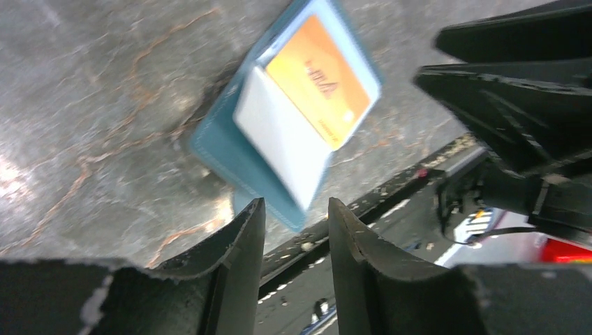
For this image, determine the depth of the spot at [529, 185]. 13.9 inches
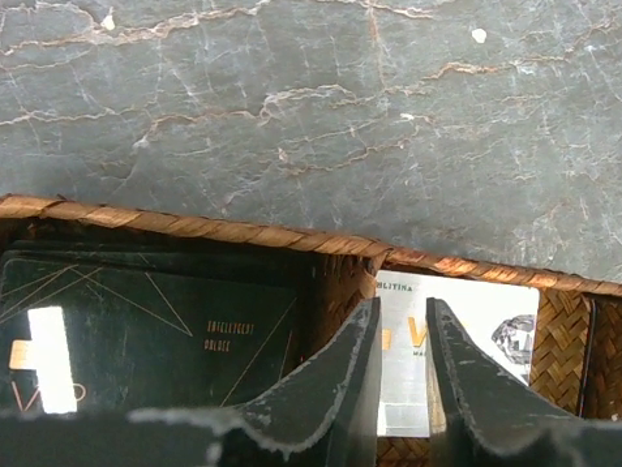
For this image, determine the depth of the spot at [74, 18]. 8.8 inches
